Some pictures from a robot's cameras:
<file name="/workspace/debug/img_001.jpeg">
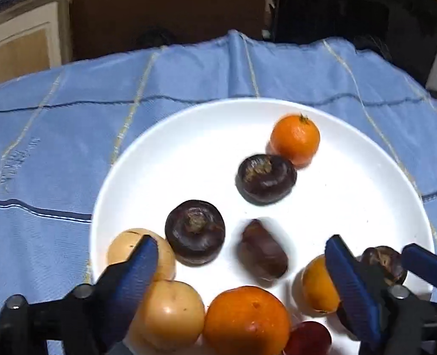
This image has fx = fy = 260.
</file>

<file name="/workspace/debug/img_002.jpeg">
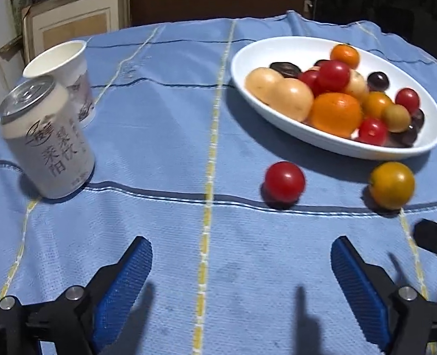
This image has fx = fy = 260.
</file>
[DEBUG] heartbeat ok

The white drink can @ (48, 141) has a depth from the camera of 6.1 inches.
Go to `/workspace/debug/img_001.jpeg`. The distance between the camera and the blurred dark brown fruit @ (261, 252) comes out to 5.7 inches.
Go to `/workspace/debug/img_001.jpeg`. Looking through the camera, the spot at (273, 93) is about 12.2 inches away.
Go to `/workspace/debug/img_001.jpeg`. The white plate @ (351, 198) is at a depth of 8.3 inches.
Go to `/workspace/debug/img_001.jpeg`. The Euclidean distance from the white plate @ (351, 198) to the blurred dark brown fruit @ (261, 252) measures 4.6 inches.
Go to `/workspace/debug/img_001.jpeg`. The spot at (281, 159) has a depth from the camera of 8.1 inches.
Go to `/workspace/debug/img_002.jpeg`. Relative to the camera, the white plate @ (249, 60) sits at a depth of 11.4 inches.
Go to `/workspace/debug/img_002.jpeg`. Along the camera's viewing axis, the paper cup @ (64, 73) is 7.8 inches out.
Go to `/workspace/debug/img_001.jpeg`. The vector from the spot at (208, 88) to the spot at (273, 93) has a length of 3.3 inches.
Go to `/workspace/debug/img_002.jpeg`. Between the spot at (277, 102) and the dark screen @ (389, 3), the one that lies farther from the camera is the dark screen @ (389, 3).
